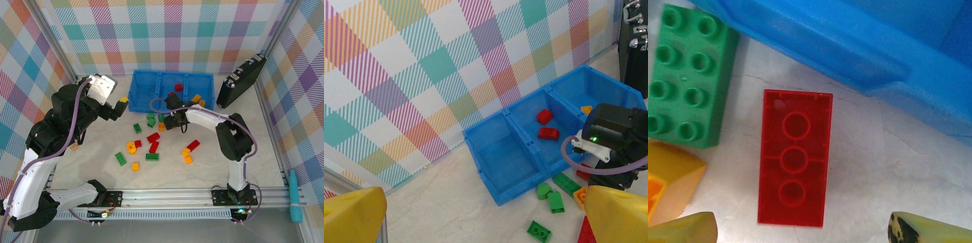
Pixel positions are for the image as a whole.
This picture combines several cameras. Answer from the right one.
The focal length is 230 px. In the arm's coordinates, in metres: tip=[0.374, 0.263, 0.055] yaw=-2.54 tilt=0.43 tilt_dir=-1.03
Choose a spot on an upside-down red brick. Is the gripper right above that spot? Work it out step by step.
Upside-down red brick: pixel (795, 157)
Where the gripper would land: (801, 210)
Offset right in the image ~ -0.003 m
Offset up in the image ~ 0.025 m
Image right, in the arm's axes = (cos(yaw), sin(yaw)) = (cos(-2.54), sin(-2.54)) = (-0.824, -0.566)
Image up, in the arm's axes = (-sin(yaw), cos(yaw)) = (0.566, -0.824)
Move = offset right * image right + offset up * image up = -0.003 * (-0.824, -0.566) + 0.025 * (0.566, -0.824) = (0.017, -0.019) m
Goal = tip + move = (0.374, 0.263) + (0.017, -0.019) = (0.391, 0.244) m
Distance to move = sqrt(0.017**2 + (-0.019)**2) = 0.025 m
Lined up (within 0.02 m)? 0.025 >= 0.02, so no
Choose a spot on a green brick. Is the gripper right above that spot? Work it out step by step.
Green brick: pixel (687, 75)
Where the gripper would land: (801, 210)
Offset right in the image ~ -0.055 m
Offset up in the image ~ 0.065 m
Image right, in the arm's axes = (cos(yaw), sin(yaw)) = (cos(-2.54), sin(-2.54)) = (-0.824, -0.566)
Image up, in the arm's axes = (-sin(yaw), cos(yaw)) = (0.566, -0.824)
Move = offset right * image right + offset up * image up = -0.055 * (-0.824, -0.566) + 0.065 * (0.566, -0.824) = (0.082, -0.022) m
Goal = tip + move = (0.374, 0.263) + (0.082, -0.022) = (0.456, 0.241) m
Distance to move = sqrt(0.082**2 + (-0.022)**2) = 0.085 m
Lined up (within 0.02 m)? 0.085 >= 0.02, so no
